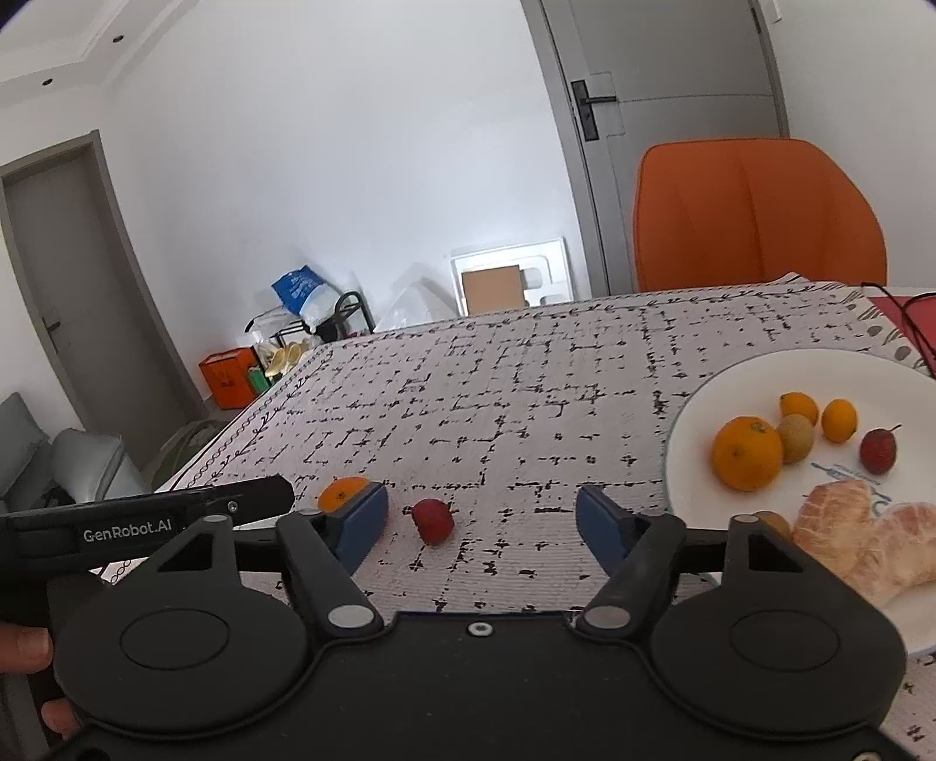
If the robot picked up the white plate at column 702, row 398, it would carry it to the small red fruit at column 433, row 520 by moving it to the left in the frame.
Considering only the image's vertical axis, the way the small red fruit at column 433, row 520 lies from the white plate at column 702, row 398 is down.
